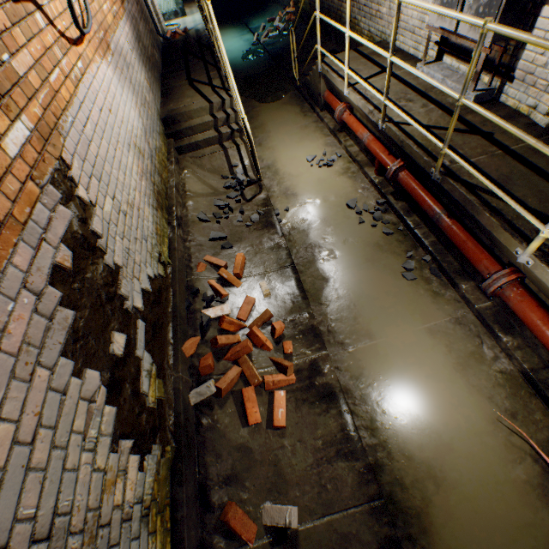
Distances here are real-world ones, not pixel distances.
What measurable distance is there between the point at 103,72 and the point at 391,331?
426 centimetres

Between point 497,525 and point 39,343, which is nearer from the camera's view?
point 39,343

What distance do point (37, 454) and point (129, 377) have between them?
756 millimetres

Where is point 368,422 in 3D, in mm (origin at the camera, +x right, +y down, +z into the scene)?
(890, 1401, 2600)

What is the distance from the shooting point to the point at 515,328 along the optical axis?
8.96 feet

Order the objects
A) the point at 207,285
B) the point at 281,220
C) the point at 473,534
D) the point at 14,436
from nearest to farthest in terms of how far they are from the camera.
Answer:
the point at 14,436 → the point at 473,534 → the point at 207,285 → the point at 281,220

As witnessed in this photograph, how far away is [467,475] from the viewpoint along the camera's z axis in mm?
2262

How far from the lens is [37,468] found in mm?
1105

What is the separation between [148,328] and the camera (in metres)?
2.33

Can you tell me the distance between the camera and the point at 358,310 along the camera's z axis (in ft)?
10.7

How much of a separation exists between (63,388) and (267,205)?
367cm

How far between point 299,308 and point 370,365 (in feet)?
3.21

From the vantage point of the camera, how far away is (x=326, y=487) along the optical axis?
7.40ft

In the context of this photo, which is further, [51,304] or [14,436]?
[51,304]

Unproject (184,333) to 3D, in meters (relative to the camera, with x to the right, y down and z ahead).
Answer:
(-0.92, 0.60, 2.82)

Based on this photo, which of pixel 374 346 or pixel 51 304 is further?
pixel 374 346

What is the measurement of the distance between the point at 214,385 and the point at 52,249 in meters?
1.68

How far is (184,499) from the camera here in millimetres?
1912

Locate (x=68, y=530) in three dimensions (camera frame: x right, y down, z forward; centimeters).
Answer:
(-87, 108, 116)

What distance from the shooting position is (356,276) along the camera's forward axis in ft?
11.6

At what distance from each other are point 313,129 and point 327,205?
245 centimetres

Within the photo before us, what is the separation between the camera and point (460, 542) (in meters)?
2.05

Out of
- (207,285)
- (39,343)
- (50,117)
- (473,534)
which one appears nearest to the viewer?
(39,343)
